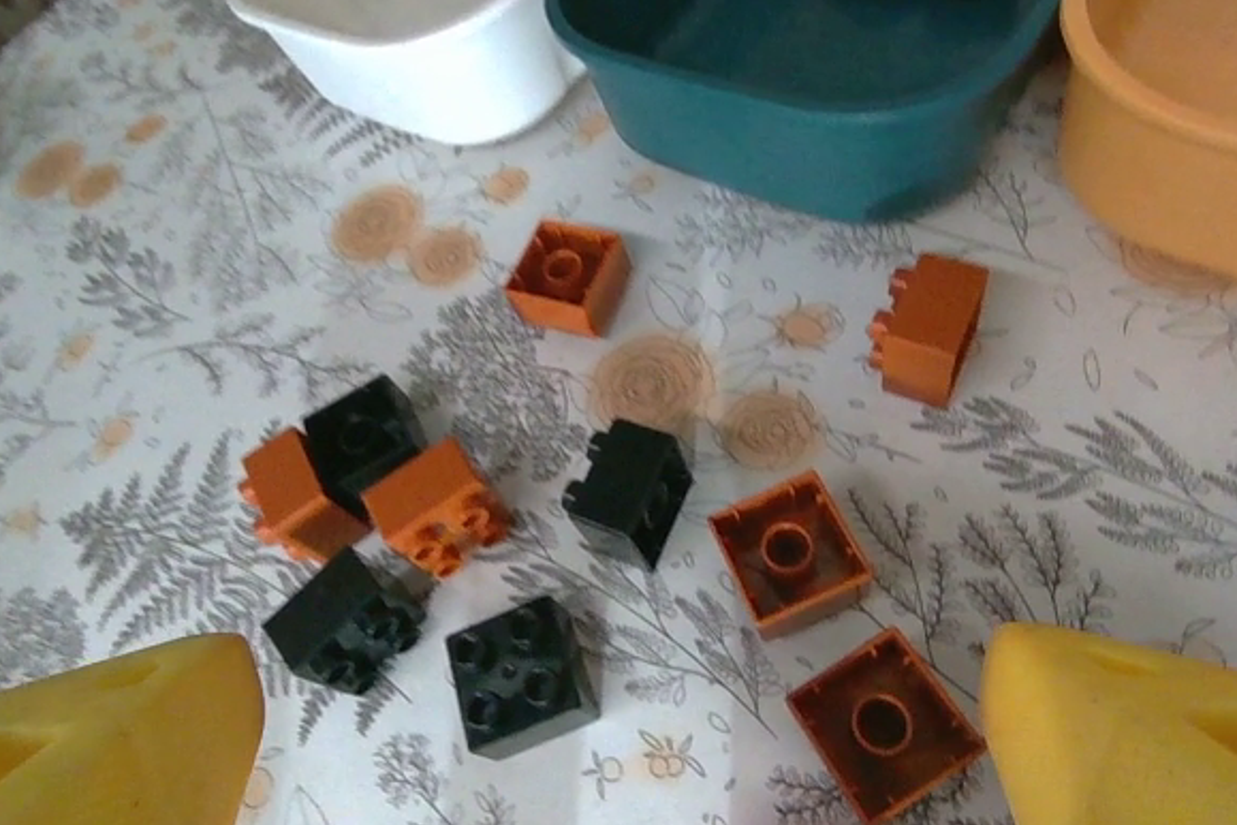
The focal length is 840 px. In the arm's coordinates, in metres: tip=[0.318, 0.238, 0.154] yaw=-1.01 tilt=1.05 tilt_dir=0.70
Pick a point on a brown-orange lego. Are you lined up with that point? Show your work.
Brown-orange lego: pixel (883, 723)
Where the gripper would land if lowered vertically: (754, 805)
Error right in the image: about 0.033 m
Error up in the image: about 0.013 m
Image right, in the arm's axes = (cos(yaw), sin(yaw)) = (cos(-1.01), sin(-1.01)) = (0.532, -0.847)
Image up, in the arm's axes = (-sin(yaw), cos(yaw)) = (0.847, 0.532)
Move = error right * image right + error up * image up = 0.033 * (0.532, -0.847) + 0.013 * (0.847, 0.532) = (0.029, -0.021) m
Target = tip + move = (0.318, 0.238) + (0.029, -0.021) = (0.347, 0.217) m
Length of the move = sqrt(0.029^2 + (-0.021)^2) = 0.036 m
Lined up (within 0.02 m)? 0.036 >= 0.02, so no
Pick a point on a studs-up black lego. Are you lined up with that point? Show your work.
Studs-up black lego: pixel (522, 676)
Where the gripper would land if lowered vertically: (754, 805)
Error right in the image: about -0.054 m
Error up in the image: about 0.030 m
Image right, in the arm's axes = (cos(yaw), sin(yaw)) = (cos(-1.01), sin(-1.01)) = (0.532, -0.847)
Image up, in the arm's axes = (-sin(yaw), cos(yaw)) = (0.847, 0.532)
Move = error right * image right + error up * image up = -0.054 * (0.532, -0.847) + 0.030 * (0.847, 0.532) = (-0.003, 0.062) m
Target = tip + move = (0.318, 0.238) + (-0.003, 0.062) = (0.315, 0.300) m
Length of the move = sqrt((-0.003)^2 + 0.062^2) = 0.062 m
Lined up (within 0.02 m)? 0.062 >= 0.02, so no
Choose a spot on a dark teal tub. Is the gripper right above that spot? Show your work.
Dark teal tub: pixel (900, 65)
Where the gripper would land if lowered vertically: (754, 805)
Error right in the image: about 0.085 m
Error up in the image: about 0.244 m
Image right, in the arm's axes = (cos(yaw), sin(yaw)) = (cos(-1.01), sin(-1.01)) = (0.532, -0.847)
Image up, in the arm's axes = (-sin(yaw), cos(yaw)) = (0.847, 0.532)
Move = error right * image right + error up * image up = 0.085 * (0.532, -0.847) + 0.244 * (0.847, 0.532) = (0.252, 0.058) m
Target = tip + move = (0.318, 0.238) + (0.252, 0.058) = (0.570, 0.296) m
Length of the move = sqrt(0.252^2 + 0.058^2) = 0.259 m
Lined up (within 0.02 m)? 0.259 >= 0.02, so no
